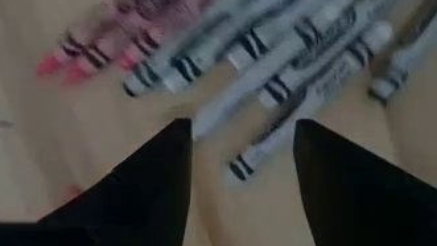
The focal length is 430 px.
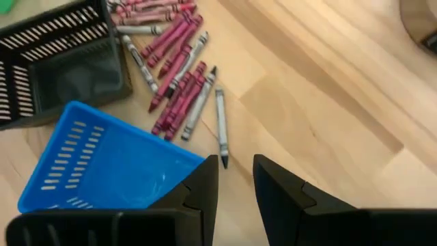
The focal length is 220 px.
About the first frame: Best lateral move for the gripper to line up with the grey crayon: right.
